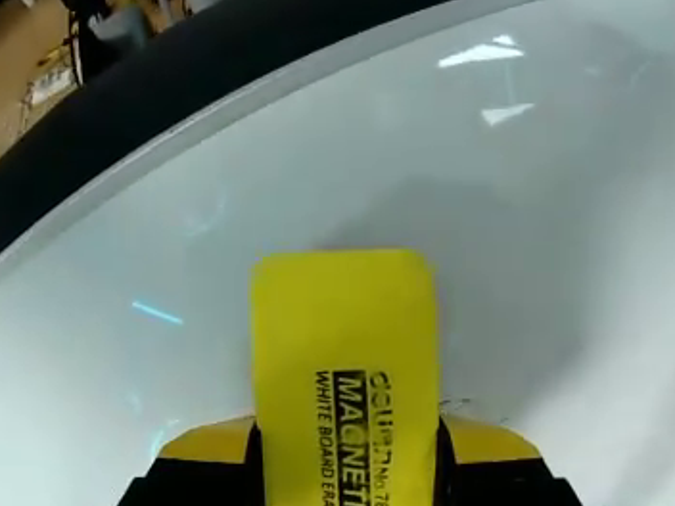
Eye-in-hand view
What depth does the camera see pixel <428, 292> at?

About 10.3 centimetres

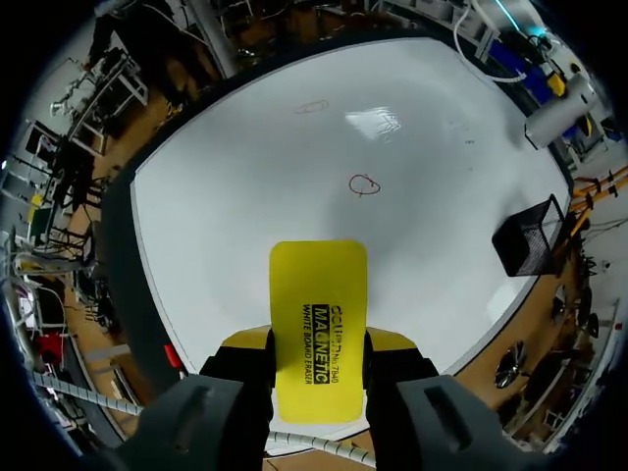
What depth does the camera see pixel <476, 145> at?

About 24.0 centimetres

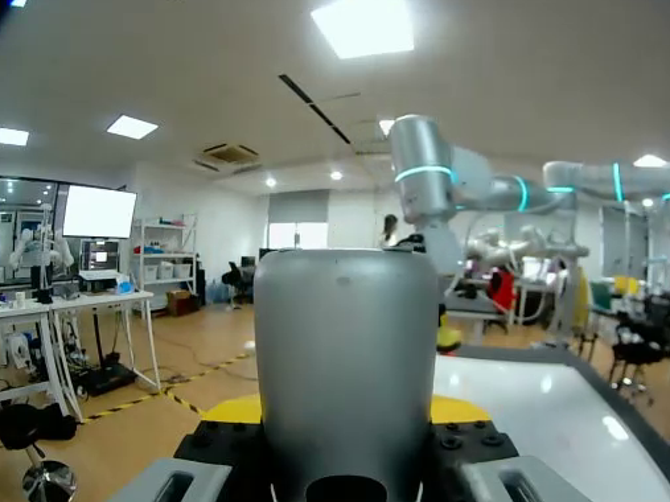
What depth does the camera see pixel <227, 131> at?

About 323.6 centimetres

